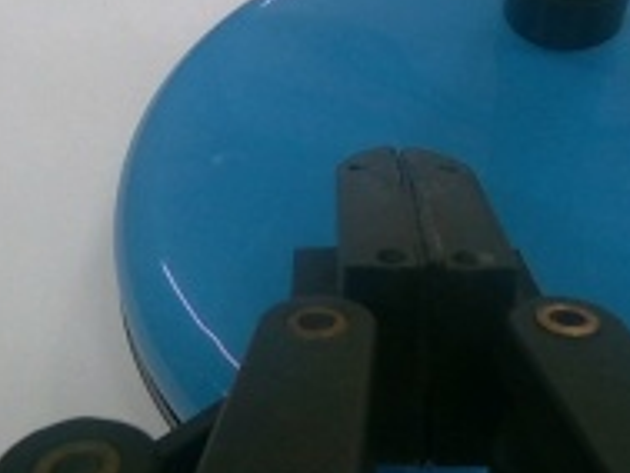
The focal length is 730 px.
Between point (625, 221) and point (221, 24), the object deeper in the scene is point (221, 24).
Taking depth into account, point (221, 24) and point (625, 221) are 4 inches apart.
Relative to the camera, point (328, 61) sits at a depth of 6 inches.
